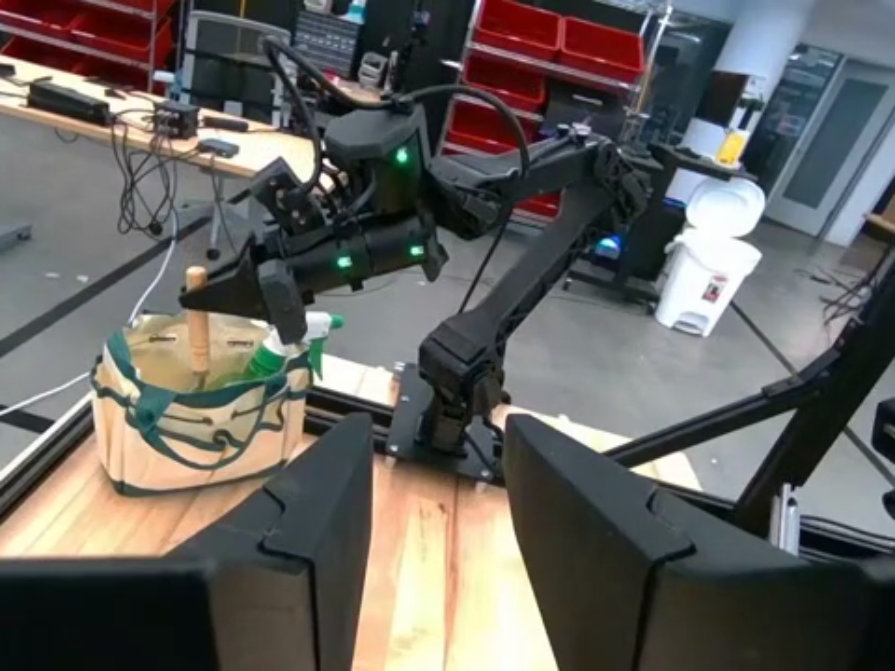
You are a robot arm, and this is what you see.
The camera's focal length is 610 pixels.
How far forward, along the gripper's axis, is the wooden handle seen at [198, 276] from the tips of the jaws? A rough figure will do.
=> Around 383 mm.
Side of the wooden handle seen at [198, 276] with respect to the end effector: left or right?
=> Left.
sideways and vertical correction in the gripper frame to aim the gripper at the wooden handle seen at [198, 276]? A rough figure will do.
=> 165 mm to the left; 63 mm down.
